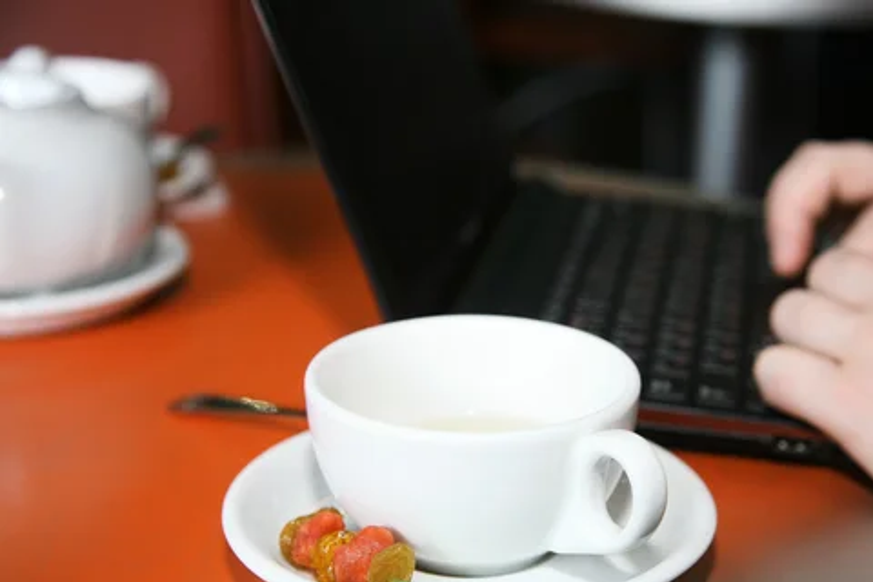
Operator: What does the white cup at pixel (482, 439) measure across?
Robot: About 0.118 metres.
Operator: Now find how far the white cup at pixel (482, 439) is from the laptop keyboard at pixel (670, 297).
Robot: About 0.248 metres.
Operator: The laptop keyboard — depth?
Robot: About 0.814 metres.
